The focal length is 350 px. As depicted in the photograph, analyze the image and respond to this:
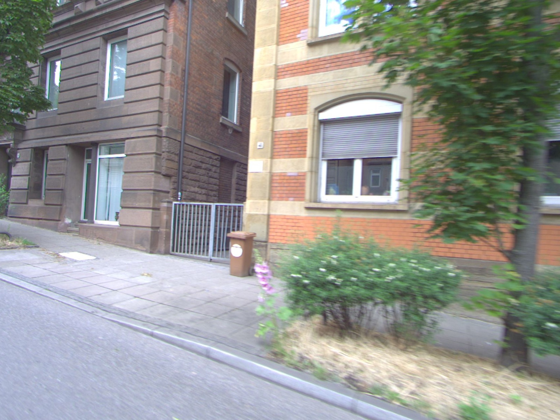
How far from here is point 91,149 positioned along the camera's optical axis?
11.6 meters

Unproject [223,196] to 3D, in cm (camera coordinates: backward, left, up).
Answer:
(-1223, 202, 47)

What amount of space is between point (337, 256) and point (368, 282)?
443 mm

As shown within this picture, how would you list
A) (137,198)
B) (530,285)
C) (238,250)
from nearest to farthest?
(530,285)
(238,250)
(137,198)

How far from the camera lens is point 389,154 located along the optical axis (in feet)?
22.9

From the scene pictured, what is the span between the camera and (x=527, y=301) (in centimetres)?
311

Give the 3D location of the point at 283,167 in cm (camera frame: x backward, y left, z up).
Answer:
(-776, -7, 91)

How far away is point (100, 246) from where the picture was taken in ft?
31.2

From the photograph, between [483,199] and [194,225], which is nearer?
[483,199]

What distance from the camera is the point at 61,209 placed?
11110mm

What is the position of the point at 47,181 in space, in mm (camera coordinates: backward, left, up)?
(-11451, 7849, 932)

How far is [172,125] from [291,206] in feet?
14.8

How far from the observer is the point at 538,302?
10.2 feet

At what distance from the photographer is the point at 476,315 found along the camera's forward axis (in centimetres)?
588

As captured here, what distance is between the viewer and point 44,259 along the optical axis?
719 cm

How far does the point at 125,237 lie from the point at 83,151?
409cm

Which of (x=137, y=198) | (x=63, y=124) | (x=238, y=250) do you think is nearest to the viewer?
(x=238, y=250)

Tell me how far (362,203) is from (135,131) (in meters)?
6.74

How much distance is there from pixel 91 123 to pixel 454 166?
10.8 metres

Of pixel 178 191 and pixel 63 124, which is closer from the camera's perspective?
pixel 178 191

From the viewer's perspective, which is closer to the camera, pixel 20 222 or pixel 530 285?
pixel 530 285

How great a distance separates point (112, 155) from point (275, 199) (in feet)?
19.4

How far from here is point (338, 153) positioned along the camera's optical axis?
744 cm
